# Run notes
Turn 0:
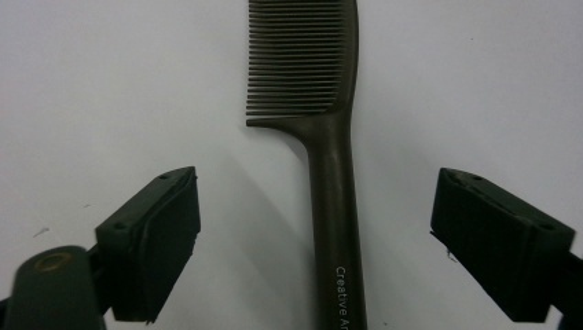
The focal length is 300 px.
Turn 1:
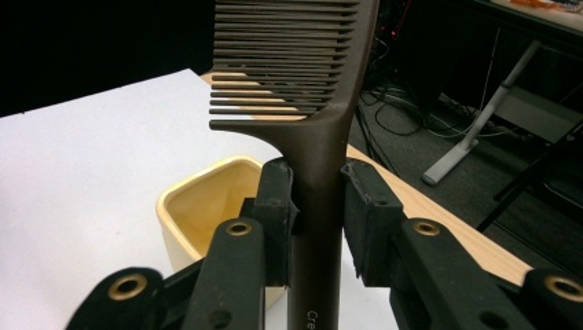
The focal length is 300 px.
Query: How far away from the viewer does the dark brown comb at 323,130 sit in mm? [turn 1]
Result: Roughly 93 millimeters from the viewpoint.
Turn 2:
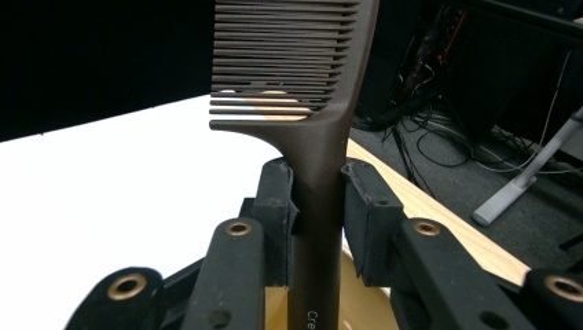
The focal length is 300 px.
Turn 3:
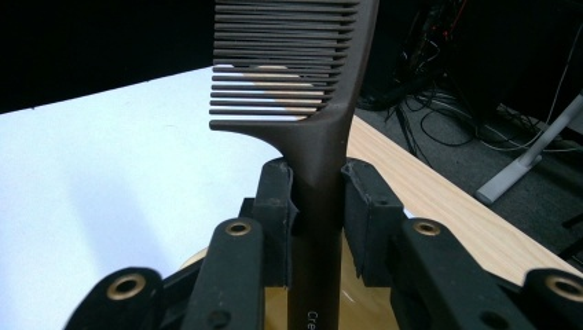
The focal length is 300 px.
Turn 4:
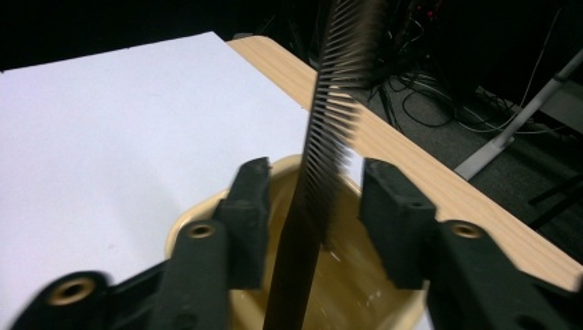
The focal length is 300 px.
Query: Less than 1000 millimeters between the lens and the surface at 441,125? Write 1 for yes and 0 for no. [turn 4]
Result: 0
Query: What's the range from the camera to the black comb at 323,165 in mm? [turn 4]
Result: Approximately 95 millimeters.
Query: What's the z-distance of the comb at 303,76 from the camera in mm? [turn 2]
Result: Around 94 millimeters.
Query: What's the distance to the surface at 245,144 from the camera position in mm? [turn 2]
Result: The surface at 245,144 sits about 371 millimeters away.
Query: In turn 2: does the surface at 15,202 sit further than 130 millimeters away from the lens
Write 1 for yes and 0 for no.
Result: 1
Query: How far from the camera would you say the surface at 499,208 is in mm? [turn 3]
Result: Around 1172 millimeters.
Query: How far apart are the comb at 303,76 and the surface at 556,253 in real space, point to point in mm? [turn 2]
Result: Straight line: 1477 millimeters.
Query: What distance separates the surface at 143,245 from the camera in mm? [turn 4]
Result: Close to 214 millimeters.
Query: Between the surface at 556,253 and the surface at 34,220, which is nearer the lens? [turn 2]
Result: The surface at 34,220 is closer to the camera.
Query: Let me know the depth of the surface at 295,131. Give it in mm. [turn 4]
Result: I'd say 322 millimeters.
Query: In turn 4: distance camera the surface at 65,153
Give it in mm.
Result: 256 millimeters or so.
